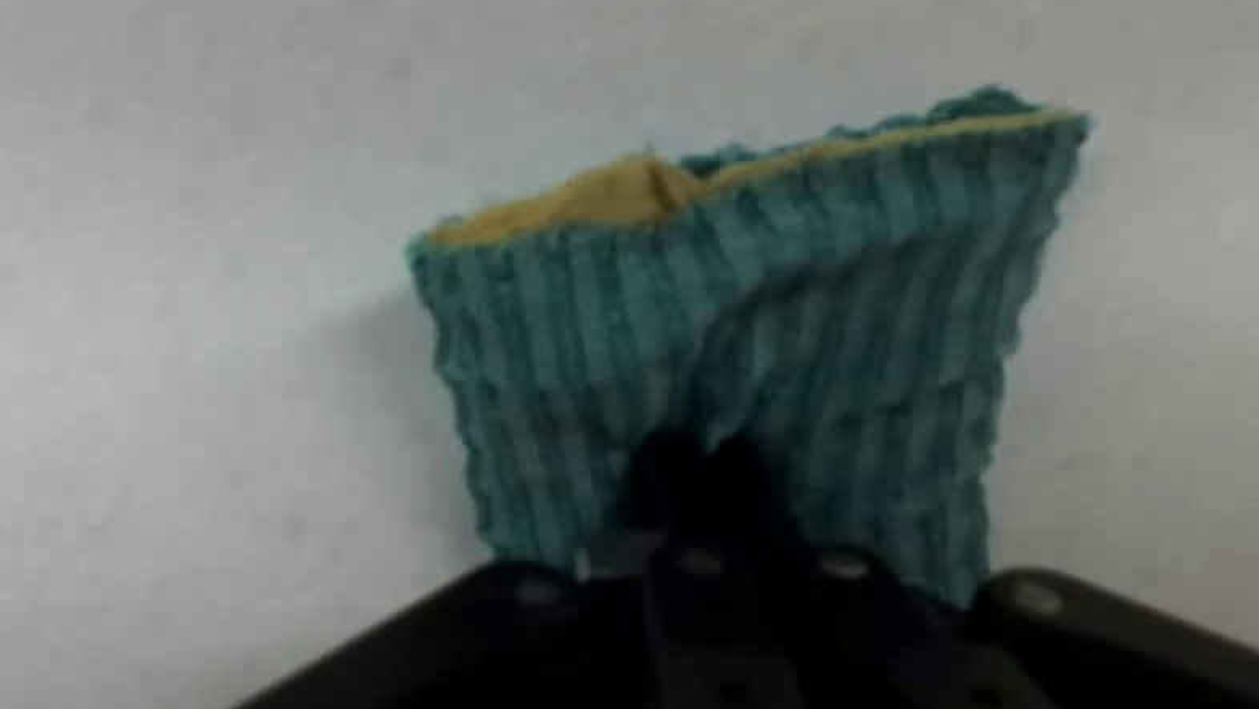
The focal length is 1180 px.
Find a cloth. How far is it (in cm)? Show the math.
Location: (763, 294)
Edges: (420, 296), (1013, 346)
Apparent span = sqrt((1013 - 420)^2 + (346 - 296)^2) = 595 px
True span ≈ 7.9 cm
Distance = focal length * true span / apparent span = 1180 * 7.9 / 595 = 15.7 cm
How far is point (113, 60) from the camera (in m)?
0.16
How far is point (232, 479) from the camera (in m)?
0.18
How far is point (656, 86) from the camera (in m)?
0.16
